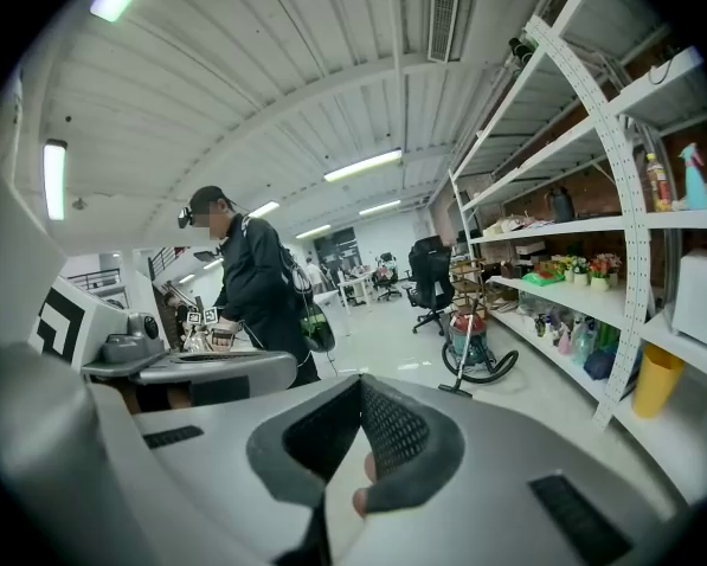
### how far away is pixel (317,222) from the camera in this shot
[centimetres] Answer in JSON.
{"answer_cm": 525.5}

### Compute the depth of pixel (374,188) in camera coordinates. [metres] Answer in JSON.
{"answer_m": 4.394}

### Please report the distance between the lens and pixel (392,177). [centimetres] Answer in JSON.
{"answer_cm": 386.7}

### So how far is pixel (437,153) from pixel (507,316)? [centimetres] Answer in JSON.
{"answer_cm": 299.0}

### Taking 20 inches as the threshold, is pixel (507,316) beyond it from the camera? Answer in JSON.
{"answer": true}

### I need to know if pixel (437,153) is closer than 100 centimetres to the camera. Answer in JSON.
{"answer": false}

